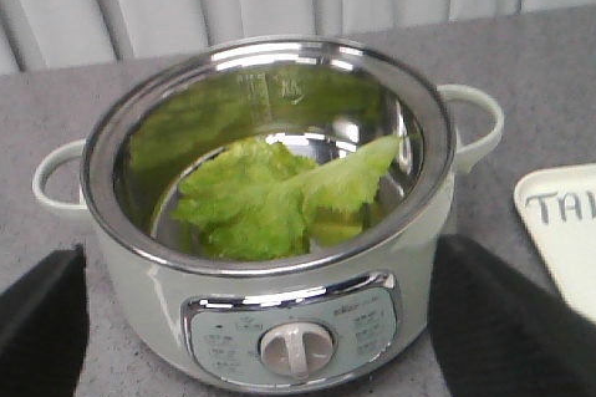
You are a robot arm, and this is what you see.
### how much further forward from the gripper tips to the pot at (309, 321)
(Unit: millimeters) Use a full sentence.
Only counting the approach direction, the pot at (309, 321) is forward of the fingertip plane by 155 mm.

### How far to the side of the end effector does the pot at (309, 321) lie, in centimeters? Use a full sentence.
Lining my fingers up with the pot at (309, 321) takes a sideways move of 3.1 cm right.

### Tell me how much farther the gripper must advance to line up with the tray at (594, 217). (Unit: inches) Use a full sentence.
In the gripper's forward direction, the gap from the tips to the tray at (594, 217) measures 12.1 in.

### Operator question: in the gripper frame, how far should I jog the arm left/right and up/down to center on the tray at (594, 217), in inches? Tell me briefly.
Move 10.3 in right and 6.4 in down.

